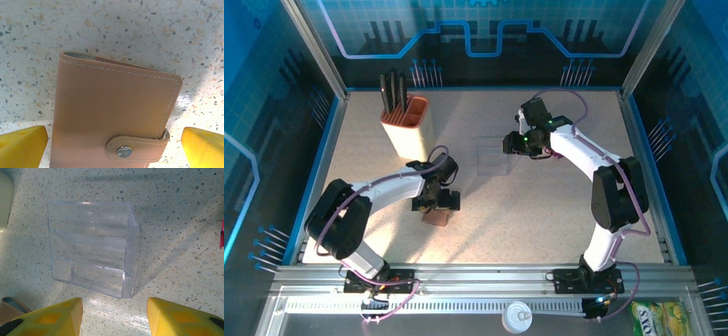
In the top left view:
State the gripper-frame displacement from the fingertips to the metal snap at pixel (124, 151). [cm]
0.7 right, then 0.8 down, then 0.8 back
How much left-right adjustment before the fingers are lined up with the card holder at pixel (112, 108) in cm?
0.1 left
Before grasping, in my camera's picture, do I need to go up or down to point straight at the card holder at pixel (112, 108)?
up
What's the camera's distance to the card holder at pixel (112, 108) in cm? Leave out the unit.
8.0
